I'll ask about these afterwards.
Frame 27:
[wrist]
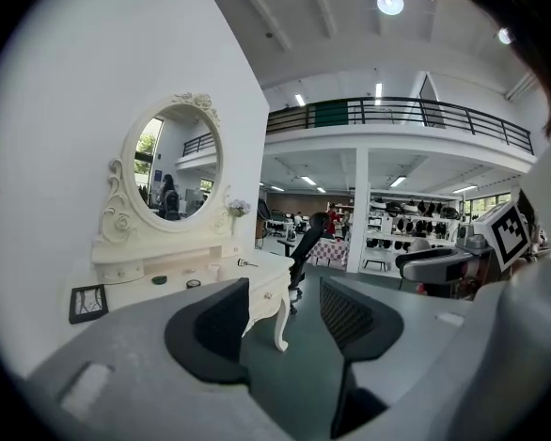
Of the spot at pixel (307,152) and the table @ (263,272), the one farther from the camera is the spot at pixel (307,152).
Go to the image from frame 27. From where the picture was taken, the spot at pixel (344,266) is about 245 cm away.
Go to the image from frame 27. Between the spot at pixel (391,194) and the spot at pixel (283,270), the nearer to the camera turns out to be the spot at pixel (283,270).
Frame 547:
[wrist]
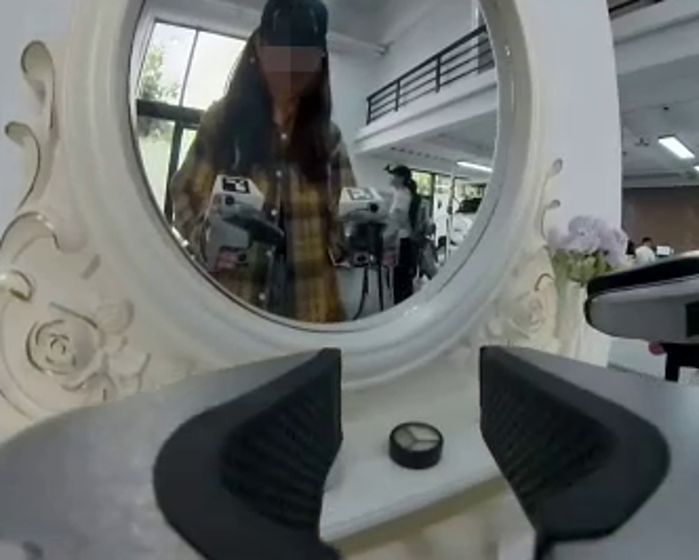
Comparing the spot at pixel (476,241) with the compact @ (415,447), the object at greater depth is the spot at pixel (476,241).
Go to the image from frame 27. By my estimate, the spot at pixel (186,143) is 61 cm from the camera.
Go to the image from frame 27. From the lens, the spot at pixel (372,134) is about 195 cm away.
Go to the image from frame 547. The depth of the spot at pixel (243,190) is 29 cm.
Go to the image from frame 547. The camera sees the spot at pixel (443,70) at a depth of 34 cm.
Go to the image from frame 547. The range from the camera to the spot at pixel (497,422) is 9 cm.
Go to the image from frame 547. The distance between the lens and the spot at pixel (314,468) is 9 cm.
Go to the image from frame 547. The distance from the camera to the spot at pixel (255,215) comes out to 30 cm.
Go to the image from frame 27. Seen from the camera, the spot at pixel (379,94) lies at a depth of 267 cm.
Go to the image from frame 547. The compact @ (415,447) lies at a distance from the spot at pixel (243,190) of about 28 cm.
